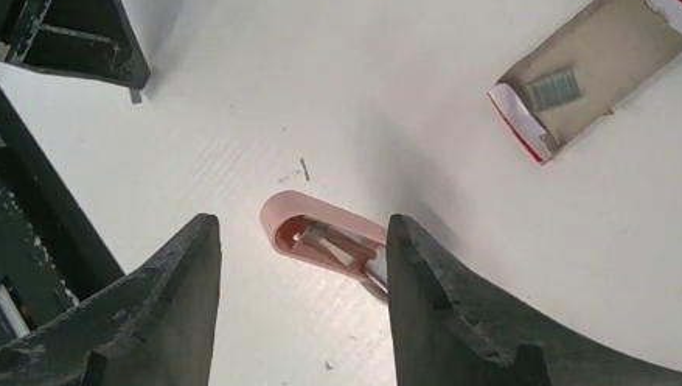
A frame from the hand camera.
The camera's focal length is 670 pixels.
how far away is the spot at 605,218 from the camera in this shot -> Somewhere near 0.268 meters.
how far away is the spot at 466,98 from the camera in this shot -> Somewhere near 0.295 meters.
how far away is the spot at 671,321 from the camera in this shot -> Somewhere near 0.256 meters.
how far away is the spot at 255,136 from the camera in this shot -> Somewhere near 0.349 meters.
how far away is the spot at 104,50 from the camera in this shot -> Somewhere near 0.336 meters.
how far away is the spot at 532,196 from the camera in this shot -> Somewhere near 0.281 meters.
